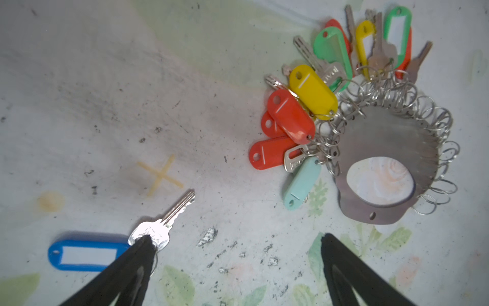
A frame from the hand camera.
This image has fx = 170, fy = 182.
With image rows numbered from the top starting at zero, is the row number of the blue tag near (298, 190) larger than that of the yellow tag near (314, 93)?
yes
A curtain drawn across the picture starting from the left side would cover which first, the red tag near (286, 111) or the key near (157, 228)?
the key
Which has less clearance from the photo's bottom edge, the yellow tag near (314, 93) or the blue tag near (298, 190)?
the blue tag
Going straight to the key near (157, 228) from the blue tag near (298, 190), does the wrist move toward the image's left or right side?
left
